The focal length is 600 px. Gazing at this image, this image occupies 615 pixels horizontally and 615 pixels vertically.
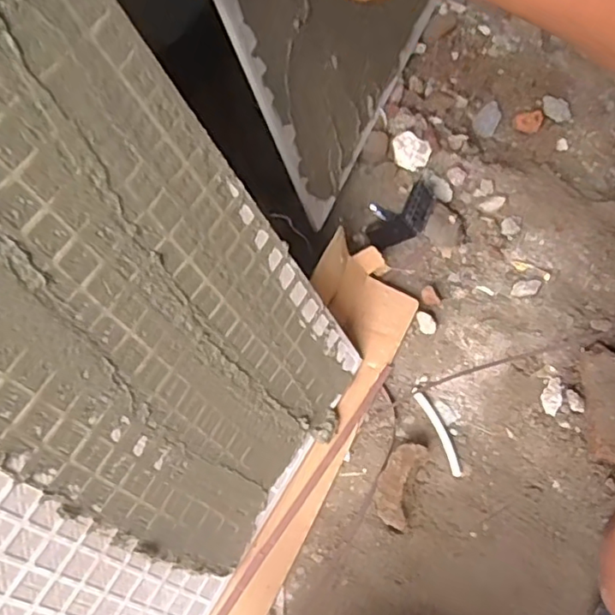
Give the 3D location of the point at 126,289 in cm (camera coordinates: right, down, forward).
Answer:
(-12.6, -0.9, 46.2)

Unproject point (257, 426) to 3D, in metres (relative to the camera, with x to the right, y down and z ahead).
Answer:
(-0.045, 0.117, 0.578)

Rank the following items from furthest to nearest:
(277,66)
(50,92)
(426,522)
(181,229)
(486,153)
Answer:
(486,153) → (277,66) → (426,522) → (181,229) → (50,92)

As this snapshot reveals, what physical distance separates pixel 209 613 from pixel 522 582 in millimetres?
307

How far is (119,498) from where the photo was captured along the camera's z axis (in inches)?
18.88

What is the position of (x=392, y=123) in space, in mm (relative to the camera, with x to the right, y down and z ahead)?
(123, -245, 853)

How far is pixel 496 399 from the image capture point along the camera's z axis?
650 millimetres

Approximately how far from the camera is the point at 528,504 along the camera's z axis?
0.58 meters

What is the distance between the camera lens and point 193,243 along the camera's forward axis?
19.56 inches

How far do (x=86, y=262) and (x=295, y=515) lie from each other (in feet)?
1.06

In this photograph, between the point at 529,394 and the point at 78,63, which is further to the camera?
the point at 529,394

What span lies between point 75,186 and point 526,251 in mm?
550

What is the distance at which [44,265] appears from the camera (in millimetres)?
418

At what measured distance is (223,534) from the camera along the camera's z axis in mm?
564

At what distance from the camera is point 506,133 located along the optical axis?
0.93 meters

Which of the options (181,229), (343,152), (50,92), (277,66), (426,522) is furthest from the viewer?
(343,152)

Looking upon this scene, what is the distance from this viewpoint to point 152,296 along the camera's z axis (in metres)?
0.48

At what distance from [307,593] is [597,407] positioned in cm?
36.4

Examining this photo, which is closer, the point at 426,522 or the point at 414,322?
the point at 426,522

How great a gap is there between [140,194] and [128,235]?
31 mm

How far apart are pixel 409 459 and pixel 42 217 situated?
0.39 metres

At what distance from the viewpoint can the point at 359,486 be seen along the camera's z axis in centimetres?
61.6

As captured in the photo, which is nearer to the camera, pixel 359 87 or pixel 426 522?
pixel 426 522
